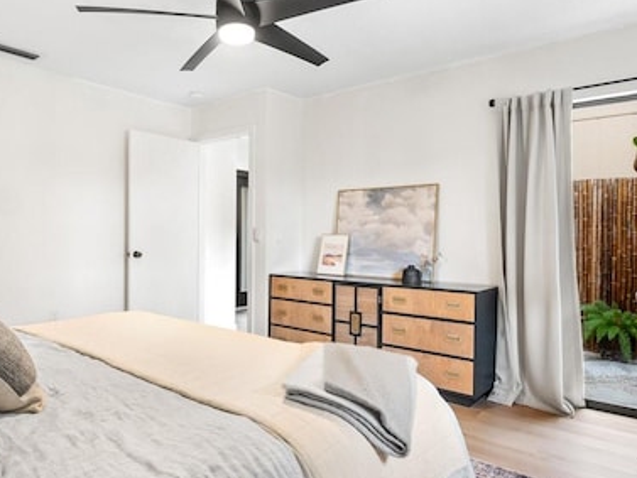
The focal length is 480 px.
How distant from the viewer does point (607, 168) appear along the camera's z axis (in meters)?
4.49

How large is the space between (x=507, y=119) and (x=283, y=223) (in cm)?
203

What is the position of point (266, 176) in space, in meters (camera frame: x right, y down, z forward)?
(-0.48, -0.56, 4.23)

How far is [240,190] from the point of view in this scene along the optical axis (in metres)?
6.63

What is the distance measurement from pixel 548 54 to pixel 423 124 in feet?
3.19

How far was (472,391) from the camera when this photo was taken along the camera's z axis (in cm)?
325

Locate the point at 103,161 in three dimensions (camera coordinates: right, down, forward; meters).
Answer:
(-1.89, -0.68, 4.07)

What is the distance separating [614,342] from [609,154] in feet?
5.45

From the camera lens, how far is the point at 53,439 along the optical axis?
1.12 metres

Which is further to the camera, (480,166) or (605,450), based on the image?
(480,166)

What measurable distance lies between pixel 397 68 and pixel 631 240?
101 inches

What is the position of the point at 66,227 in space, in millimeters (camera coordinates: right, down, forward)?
(-2084, -98, 3816)

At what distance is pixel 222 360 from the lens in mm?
1833

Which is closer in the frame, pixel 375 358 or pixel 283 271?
pixel 375 358

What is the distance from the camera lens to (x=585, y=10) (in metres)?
2.90

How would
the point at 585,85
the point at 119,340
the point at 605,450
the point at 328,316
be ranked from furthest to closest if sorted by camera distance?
the point at 328,316, the point at 585,85, the point at 605,450, the point at 119,340

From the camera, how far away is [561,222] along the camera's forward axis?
3.33 m

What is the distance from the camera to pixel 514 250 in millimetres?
3436

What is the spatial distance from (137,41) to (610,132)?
4045mm

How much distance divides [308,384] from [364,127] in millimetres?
3184

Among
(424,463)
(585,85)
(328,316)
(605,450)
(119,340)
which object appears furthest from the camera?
(328,316)

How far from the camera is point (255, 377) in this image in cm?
164

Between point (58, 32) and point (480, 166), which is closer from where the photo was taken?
point (58, 32)
